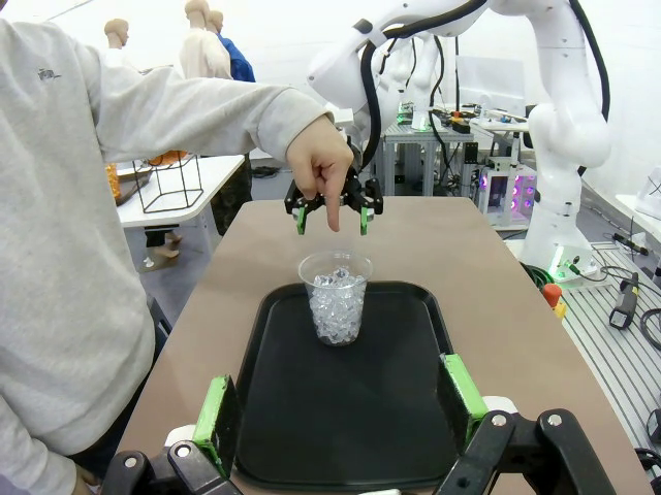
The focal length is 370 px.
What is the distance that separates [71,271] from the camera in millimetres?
346

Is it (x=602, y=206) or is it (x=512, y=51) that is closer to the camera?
(x=602, y=206)

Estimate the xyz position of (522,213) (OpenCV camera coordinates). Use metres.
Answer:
(1.481, -0.422, 2.730)

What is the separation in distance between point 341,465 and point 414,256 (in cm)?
43.4

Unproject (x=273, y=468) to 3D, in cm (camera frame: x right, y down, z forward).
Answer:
(-6.5, 20.4, 33.5)

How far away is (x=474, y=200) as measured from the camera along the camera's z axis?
2620 mm

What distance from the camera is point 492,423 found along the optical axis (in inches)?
3.70

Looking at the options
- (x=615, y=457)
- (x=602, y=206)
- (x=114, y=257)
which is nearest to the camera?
(x=615, y=457)

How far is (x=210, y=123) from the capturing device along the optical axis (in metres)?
0.43

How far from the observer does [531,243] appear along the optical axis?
0.82 m

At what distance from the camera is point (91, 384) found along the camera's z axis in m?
0.36

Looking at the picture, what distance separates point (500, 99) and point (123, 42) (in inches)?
96.48

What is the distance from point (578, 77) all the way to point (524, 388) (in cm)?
58.5

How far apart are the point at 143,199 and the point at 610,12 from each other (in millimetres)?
3784

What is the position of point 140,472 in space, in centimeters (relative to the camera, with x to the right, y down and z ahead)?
(-5.4, 5.7, 8.2)

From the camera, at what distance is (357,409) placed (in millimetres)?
400

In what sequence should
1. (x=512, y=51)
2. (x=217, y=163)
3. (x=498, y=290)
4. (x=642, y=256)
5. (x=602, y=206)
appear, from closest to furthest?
(x=498, y=290)
(x=217, y=163)
(x=642, y=256)
(x=602, y=206)
(x=512, y=51)

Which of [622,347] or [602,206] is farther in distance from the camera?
[602,206]

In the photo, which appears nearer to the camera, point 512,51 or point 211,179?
point 211,179

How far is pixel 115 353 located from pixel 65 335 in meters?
0.09

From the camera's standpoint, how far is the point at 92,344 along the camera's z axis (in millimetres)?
375

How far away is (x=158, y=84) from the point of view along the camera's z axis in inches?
16.50

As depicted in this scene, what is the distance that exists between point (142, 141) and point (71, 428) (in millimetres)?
375
